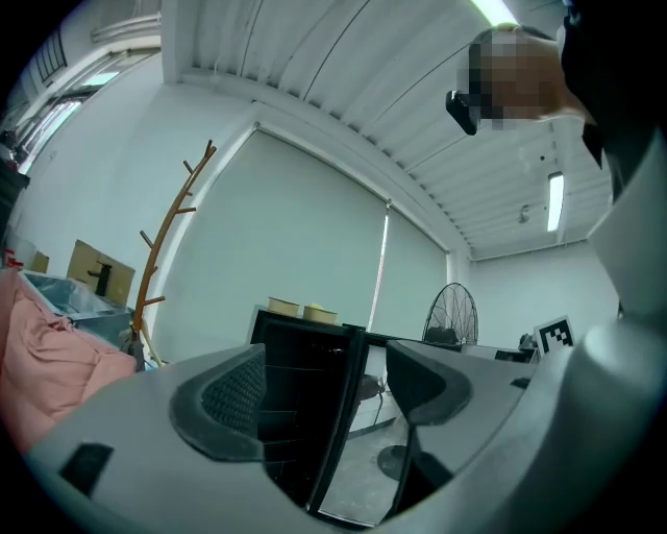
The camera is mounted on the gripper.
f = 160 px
Question: What's the z-distance of the point at (315,189) from the camera? [centimetres] Digits only.
Answer: 138

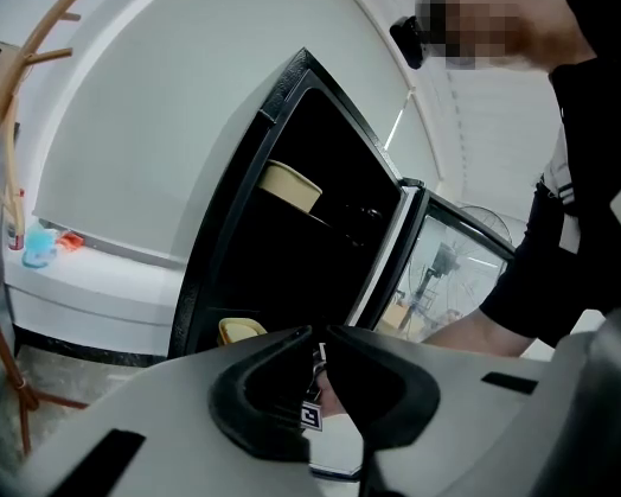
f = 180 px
Question: What's the z-distance of the point at (434,306) from the camera? [centimetres] Digits only.
Answer: 40

